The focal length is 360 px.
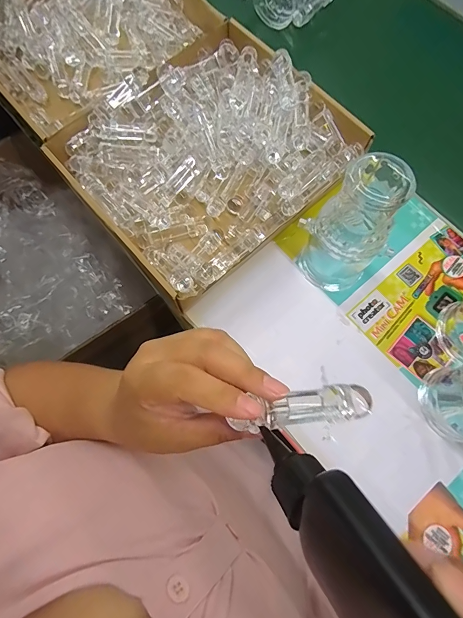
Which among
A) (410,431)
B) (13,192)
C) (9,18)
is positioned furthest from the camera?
(13,192)

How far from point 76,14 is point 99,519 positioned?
65.1 centimetres

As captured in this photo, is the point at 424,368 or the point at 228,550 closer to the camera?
the point at 228,550

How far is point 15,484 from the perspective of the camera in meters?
0.24

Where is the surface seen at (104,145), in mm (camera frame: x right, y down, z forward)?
(-160, -206, 456)

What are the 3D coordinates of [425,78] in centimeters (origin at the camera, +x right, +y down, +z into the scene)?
(32.0, -38.0, 59.7)

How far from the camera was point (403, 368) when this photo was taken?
1.366 ft

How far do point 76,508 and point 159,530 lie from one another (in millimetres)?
59

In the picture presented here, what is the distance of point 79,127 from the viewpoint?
460mm

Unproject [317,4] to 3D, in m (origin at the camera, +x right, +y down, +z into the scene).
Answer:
(0.131, -0.462, 0.549)

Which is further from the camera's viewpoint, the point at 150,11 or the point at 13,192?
the point at 13,192

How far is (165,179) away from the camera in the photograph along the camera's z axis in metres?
0.45

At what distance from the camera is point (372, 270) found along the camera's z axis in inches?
17.74

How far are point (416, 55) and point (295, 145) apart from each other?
34.4 centimetres

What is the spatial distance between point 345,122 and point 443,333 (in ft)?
0.93

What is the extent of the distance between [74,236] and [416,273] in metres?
0.57

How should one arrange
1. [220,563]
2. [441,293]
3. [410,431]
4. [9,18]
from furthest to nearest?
[9,18], [441,293], [410,431], [220,563]

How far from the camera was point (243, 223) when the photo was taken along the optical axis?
445 millimetres

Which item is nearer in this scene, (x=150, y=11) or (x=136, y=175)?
(x=136, y=175)

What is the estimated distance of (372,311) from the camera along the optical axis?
435 millimetres

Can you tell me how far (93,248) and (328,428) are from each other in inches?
21.06

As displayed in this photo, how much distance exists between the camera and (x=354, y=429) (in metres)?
0.40

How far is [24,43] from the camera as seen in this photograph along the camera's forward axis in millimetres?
533
